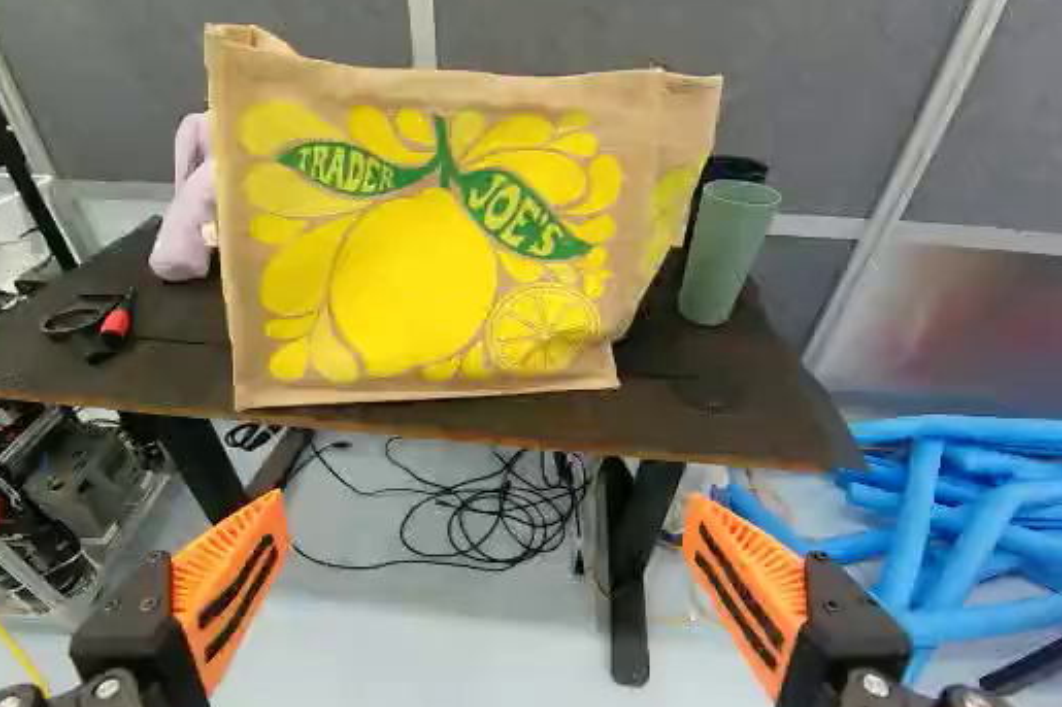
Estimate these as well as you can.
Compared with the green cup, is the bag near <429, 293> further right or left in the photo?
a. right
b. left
b.
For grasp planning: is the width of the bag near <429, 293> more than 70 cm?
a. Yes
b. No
b.
